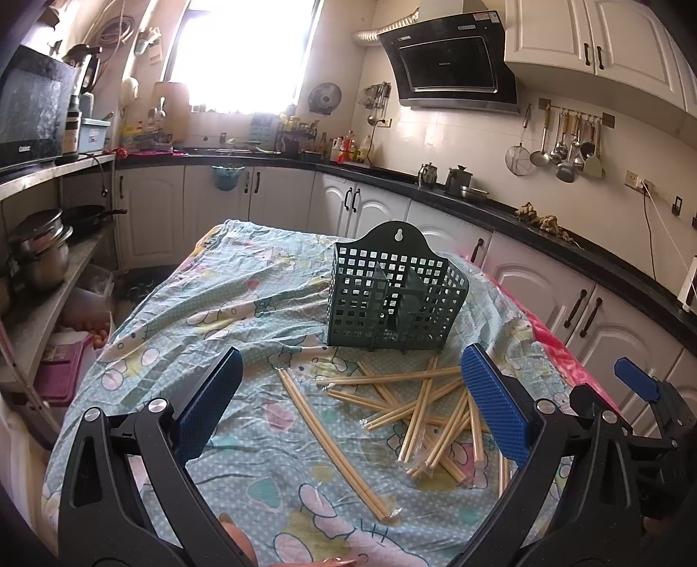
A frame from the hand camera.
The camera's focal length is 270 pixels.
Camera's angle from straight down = 64 degrees
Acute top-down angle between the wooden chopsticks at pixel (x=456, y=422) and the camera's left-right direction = 52 degrees
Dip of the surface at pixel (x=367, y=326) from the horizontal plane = 90 degrees
